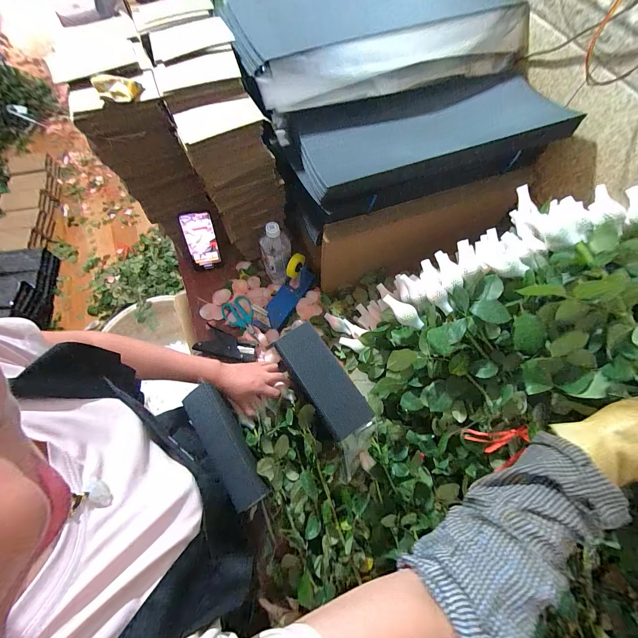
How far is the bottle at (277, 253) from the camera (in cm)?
71.7
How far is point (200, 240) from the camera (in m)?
0.748
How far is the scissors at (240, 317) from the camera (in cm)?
74.2
